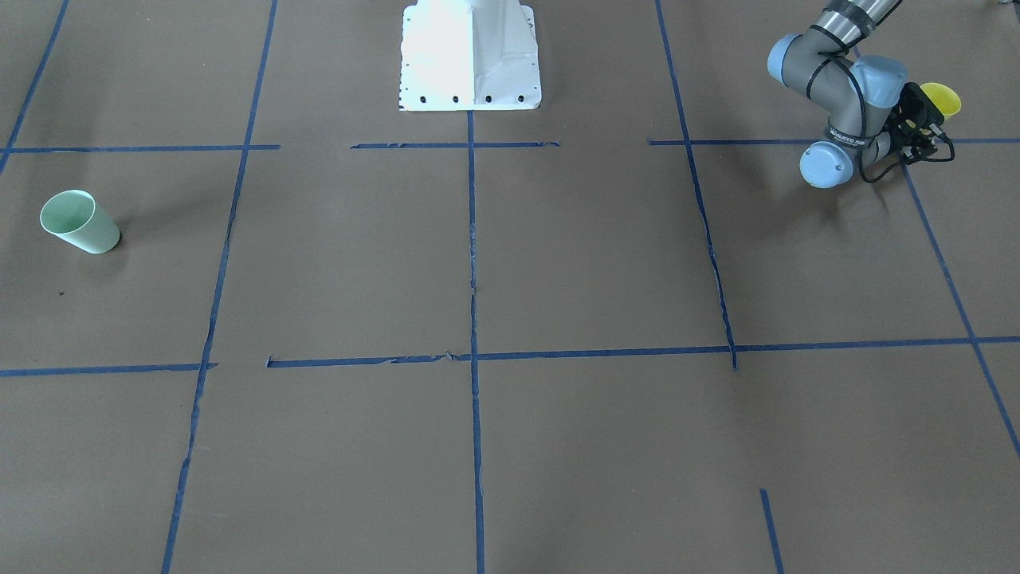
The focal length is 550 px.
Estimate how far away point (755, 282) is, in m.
0.914
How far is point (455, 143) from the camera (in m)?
0.999
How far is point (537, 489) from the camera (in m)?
0.760
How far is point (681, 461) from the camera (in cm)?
78.3
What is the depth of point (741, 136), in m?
1.031
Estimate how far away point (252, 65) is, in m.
1.055
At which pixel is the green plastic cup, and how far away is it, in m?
(73, 216), 0.850 m
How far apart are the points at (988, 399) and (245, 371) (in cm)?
112.6
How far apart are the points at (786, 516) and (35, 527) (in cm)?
100.3
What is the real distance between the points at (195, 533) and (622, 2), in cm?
122.3
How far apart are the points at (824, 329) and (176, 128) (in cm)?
115.9
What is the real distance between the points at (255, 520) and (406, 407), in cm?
24.0
